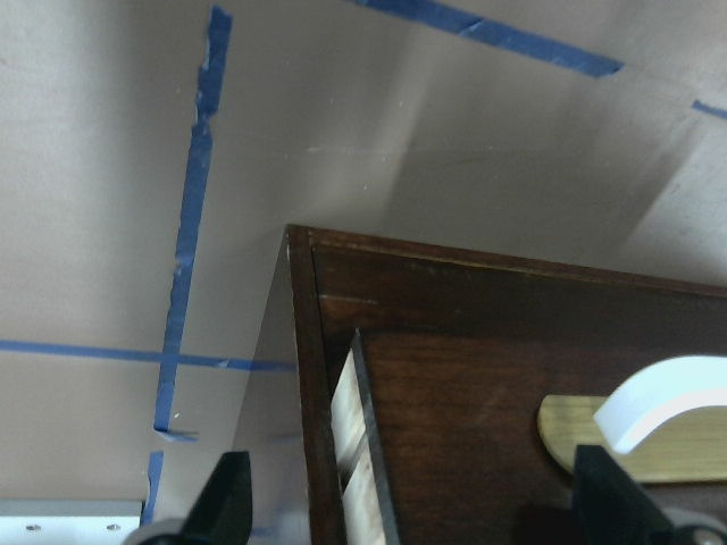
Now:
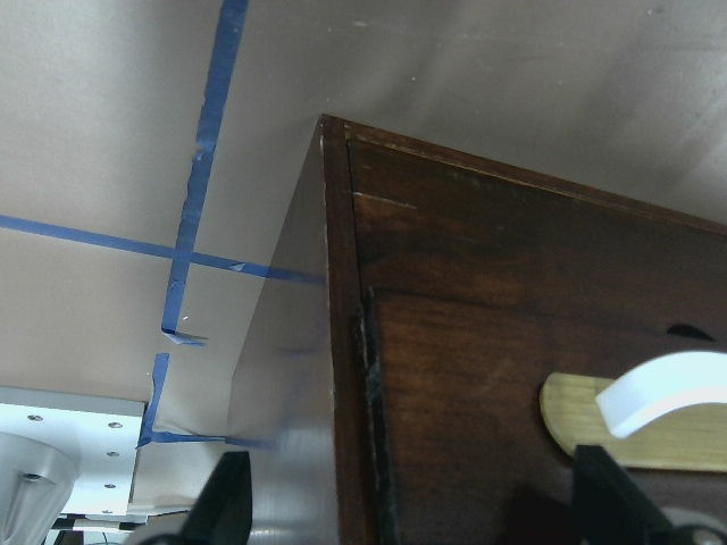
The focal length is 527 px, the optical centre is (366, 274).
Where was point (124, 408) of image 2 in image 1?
[121, 509]
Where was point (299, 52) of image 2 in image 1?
[261, 177]
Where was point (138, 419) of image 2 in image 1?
[135, 519]
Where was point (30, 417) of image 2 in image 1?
[28, 527]
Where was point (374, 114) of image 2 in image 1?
[334, 219]
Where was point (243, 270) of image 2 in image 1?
[229, 366]
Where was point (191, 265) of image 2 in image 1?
[178, 366]
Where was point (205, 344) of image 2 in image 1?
[197, 438]
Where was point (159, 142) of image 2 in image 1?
[141, 262]
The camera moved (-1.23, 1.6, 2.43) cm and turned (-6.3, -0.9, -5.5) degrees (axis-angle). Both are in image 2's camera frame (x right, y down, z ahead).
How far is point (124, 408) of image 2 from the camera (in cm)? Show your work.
Match in image 1: (121, 509)
Lens distortion: small
With the camera's turn undone = (121, 509) rotated by (6.3, 0.9, 5.5) degrees = (123, 419)
Parallax in y = 419 - 408 = 11 px
Pixels from centre = 419 - 274 = 145 px
Depth = (focal length · move down - pixels from centre · move ahead) / parallax = (527 · 1.6 - 145 · 2.43) / 11 = (843.2 - 352.35) / 11 = 490.85 / 11 = 44.6 cm
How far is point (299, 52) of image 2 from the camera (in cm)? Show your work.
Match in image 1: (261, 177)
Lens distortion: small
With the camera's turn undone = (261, 177) rotated by (6.3, 0.9, 5.5) degrees = (280, 106)
Parallax in y = 106 - 52 = 54 px
Pixels from centre = 106 - 274 = -168 px
Depth = (focal length · move down - pixels from centre · move ahead) / parallax = (527 · 1.6 - (-168) · 2.43) / 54 = (843.2 - (-408.24)) / 54 = 1251.44 / 54 = 23.2 cm
